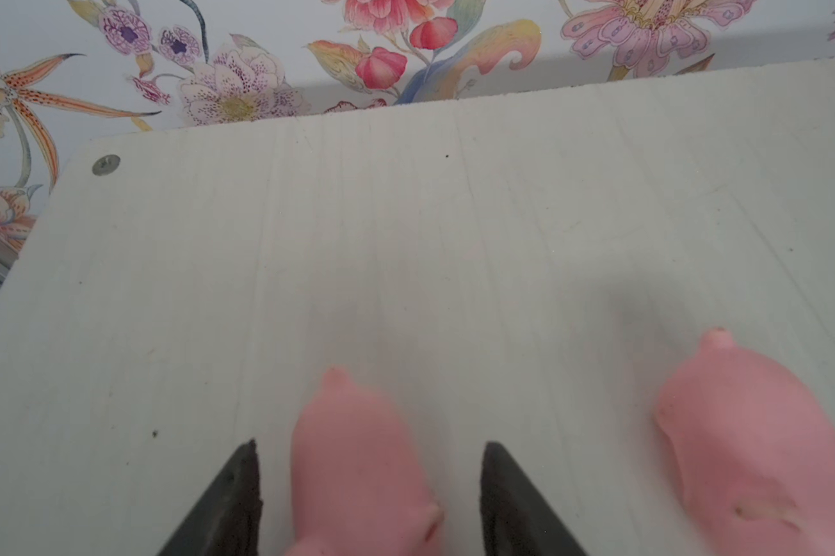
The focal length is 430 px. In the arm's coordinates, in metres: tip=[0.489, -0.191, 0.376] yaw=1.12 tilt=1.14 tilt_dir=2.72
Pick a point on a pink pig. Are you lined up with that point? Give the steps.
Pink pig: pixel (797, 521)
Going straight down, the gripper lands at: (372, 468)
Offset right in the image ≈ 0.075 m
Offset up in the image ≈ -0.011 m
Image right, in the arm's axes = (cos(yaw), sin(yaw)) = (cos(1.12), sin(1.12)) = (0.436, 0.900)
Image up, in the arm's axes = (-sin(yaw), cos(yaw)) = (-0.900, 0.436)
Move = offset right × image right + offset up × image up = 0.075 × (0.436, 0.900) + (-0.011) × (-0.900, 0.436) = (0.043, 0.063) m
Target = tip + move = (0.489, -0.191) + (0.043, 0.063) = (0.532, -0.128) m
Distance to move = √(0.043² + 0.063²) = 0.076 m
Lined up (within 0.02 m)? 0.076 ≥ 0.02, so no
